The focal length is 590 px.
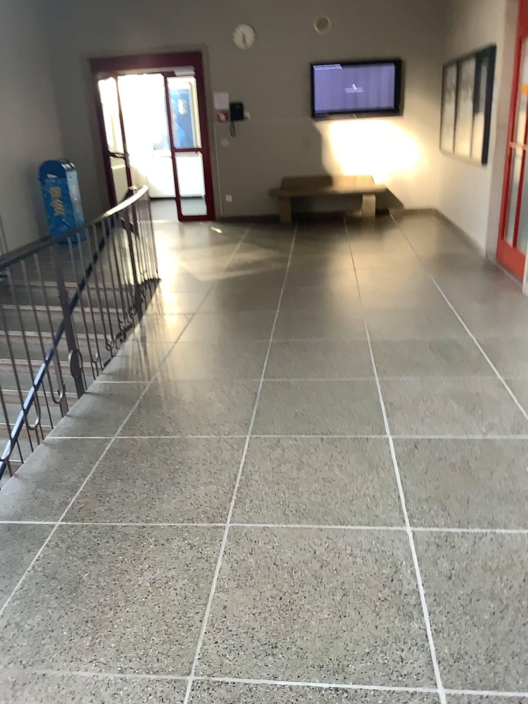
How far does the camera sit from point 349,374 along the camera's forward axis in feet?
11.6

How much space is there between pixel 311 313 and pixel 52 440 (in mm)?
2328

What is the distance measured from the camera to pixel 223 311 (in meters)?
4.81

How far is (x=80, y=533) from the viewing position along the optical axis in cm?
229

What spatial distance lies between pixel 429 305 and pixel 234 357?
175 cm

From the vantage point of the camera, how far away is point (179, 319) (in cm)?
466

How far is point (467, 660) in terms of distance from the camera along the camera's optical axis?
167 centimetres

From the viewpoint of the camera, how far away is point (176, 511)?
7.86 ft

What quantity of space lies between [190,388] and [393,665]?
6.91ft

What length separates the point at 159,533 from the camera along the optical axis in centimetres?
227

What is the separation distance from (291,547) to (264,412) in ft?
3.52

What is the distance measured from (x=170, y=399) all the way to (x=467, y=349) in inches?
75.2

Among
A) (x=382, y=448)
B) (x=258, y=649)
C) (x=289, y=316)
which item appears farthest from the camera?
(x=289, y=316)

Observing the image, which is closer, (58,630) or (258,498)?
(58,630)

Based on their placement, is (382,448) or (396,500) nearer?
(396,500)

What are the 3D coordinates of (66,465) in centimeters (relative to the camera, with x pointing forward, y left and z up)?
(276, 94, -54)

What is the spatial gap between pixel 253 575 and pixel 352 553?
0.37 meters

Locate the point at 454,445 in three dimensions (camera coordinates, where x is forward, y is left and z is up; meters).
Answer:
(2.72, -0.87, -0.44)

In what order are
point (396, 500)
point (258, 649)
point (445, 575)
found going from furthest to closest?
point (396, 500) > point (445, 575) > point (258, 649)

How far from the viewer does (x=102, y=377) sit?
3.66m

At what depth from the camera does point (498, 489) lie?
7.90 feet

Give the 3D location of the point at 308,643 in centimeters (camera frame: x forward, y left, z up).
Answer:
(175, -13, -87)

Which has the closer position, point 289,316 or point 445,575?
point 445,575
